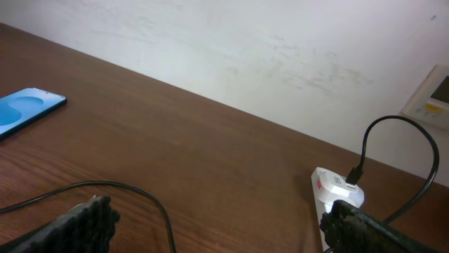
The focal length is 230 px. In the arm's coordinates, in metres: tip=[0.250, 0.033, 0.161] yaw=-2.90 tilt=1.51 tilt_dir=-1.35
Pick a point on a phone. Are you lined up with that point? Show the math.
Phone: pixel (31, 102)
Where the gripper would land if it went straight down: below the picture
Offset right in the picture: about -0.295 m
Offset up in the picture: about 0.289 m
Picture right, in the arm's axes = (cos(yaw), sin(yaw)) = (cos(-2.90), sin(-2.90)) = (-0.971, -0.239)
Picture up, in the arm's axes = (-sin(yaw), cos(yaw)) = (0.239, -0.971)
Move = offset right * picture right + offset up * picture up = -0.295 * (-0.971, -0.239) + 0.289 * (0.239, -0.971) = (0.356, -0.210) m
Goal = tip + move = (0.250, 0.033) + (0.356, -0.210) = (0.606, -0.177) m
Distance to move = sqrt(0.356^2 + (-0.210)^2) = 0.413 m
Lined up (within 0.02 m)? 0.413 >= 0.02, so no
